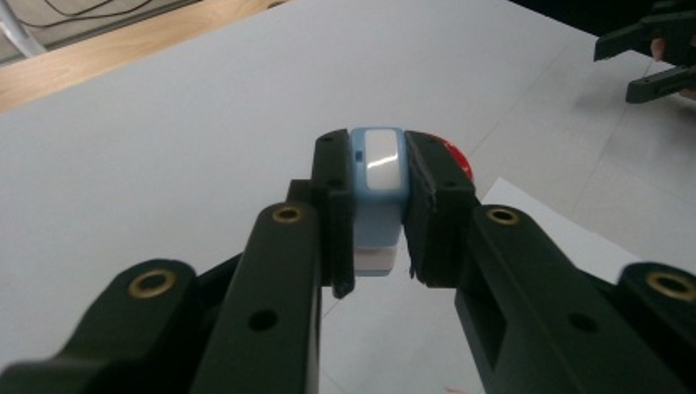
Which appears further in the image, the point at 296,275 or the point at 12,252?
the point at 12,252

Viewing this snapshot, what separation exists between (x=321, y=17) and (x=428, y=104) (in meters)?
0.186

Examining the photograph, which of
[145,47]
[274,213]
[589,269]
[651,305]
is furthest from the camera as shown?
[145,47]

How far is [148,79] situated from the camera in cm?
32.9

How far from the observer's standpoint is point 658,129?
1.215 feet

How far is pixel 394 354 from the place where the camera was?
8.09 inches

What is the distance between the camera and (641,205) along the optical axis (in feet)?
0.984

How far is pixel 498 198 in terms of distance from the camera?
0.943 ft

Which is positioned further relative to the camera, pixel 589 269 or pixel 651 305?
pixel 589 269

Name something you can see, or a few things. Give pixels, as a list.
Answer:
- red dish [455, 156]

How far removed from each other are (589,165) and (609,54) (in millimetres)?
126

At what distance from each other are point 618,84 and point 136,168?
1.655ft

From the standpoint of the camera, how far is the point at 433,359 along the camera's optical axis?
8.11 inches

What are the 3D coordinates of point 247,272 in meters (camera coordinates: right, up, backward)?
(-0.017, -0.013, -0.063)

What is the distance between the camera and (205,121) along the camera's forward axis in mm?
304

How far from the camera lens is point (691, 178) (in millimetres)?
329

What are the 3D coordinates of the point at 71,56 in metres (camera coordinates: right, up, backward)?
(-0.279, 0.142, -0.366)

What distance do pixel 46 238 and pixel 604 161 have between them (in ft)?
1.440
